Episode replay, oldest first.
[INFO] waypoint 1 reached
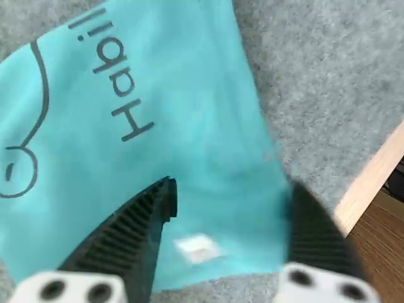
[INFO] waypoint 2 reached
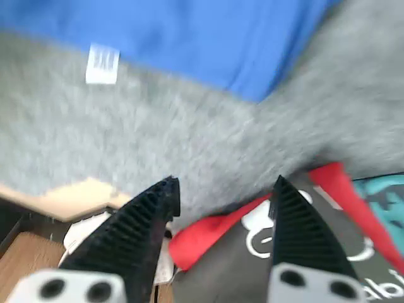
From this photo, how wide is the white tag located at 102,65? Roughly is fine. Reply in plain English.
Probably around 19 millimeters.
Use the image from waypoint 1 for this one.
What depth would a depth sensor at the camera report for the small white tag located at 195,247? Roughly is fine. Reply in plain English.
Roughly 157 millimeters from the viewpoint.
